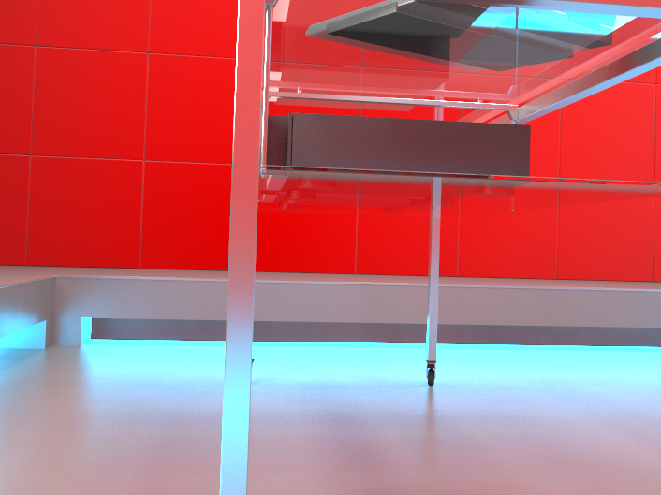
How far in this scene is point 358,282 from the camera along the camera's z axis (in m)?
3.15

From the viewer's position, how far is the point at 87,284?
3062 millimetres

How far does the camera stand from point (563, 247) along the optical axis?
406 centimetres

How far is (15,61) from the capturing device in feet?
12.5

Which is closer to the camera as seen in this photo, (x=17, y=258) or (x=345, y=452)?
(x=345, y=452)

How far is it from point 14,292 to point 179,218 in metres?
1.38

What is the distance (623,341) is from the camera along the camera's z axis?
346 cm

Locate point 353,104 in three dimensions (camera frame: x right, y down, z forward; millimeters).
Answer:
(47, -293, 1686)

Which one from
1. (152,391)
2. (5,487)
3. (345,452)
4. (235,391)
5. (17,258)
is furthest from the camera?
(17,258)

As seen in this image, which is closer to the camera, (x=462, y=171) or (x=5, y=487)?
(x=462, y=171)

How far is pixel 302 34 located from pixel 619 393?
163 centimetres

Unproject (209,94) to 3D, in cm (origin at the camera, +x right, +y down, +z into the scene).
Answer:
(-57, -72, 388)

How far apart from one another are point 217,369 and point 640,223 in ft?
8.10

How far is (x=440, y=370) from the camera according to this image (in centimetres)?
268

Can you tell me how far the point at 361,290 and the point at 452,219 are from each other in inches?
39.9

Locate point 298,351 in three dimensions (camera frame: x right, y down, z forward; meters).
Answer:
(-0.12, 0.38, 3.05)

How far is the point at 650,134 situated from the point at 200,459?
3291mm

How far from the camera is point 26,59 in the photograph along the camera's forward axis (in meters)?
3.81

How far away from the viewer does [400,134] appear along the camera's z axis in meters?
1.11

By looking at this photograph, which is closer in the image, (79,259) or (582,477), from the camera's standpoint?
(582,477)

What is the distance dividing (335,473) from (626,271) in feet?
9.89

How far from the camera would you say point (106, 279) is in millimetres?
3066

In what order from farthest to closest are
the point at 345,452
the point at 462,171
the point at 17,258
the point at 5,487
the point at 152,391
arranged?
the point at 17,258 > the point at 152,391 > the point at 345,452 > the point at 5,487 > the point at 462,171
